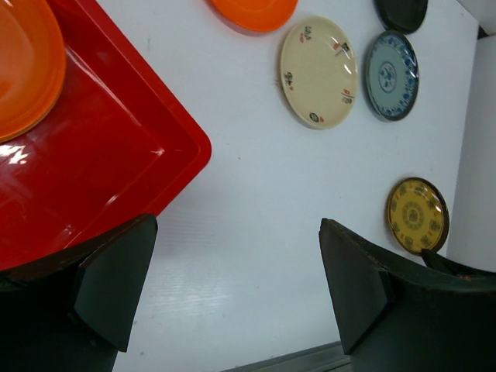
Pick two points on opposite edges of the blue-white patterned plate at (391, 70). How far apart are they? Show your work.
Physical size ~ 14.8 cm
Edge pixels: (392, 31), (392, 120)
Size in the image = 120 - 31 = 89 px
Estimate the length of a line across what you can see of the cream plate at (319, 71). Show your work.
Physical size ~ 15.2 cm
Edge pixels: (308, 17), (330, 127)
Size in the image = sqrt((330 - 308)**2 + (127 - 17)**2) = 112 px
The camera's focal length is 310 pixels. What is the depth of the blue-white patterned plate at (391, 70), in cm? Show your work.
Depth = focal length * physical size / size in the image = 310 * 14.8 / 89 = 51.6 cm
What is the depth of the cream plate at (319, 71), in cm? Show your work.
Depth = focal length * physical size / size in the image = 310 * 15.2 / 112 = 42.1 cm
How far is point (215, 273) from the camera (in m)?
0.378
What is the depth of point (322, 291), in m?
0.488
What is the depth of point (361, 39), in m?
0.487
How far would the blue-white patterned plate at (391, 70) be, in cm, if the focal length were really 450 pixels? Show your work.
Depth = focal length * physical size / size in the image = 450 * 14.8 / 89 = 74.8 cm
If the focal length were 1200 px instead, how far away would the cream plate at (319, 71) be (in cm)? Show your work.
Depth = focal length * physical size / size in the image = 1200 * 15.2 / 112 = 162.9 cm
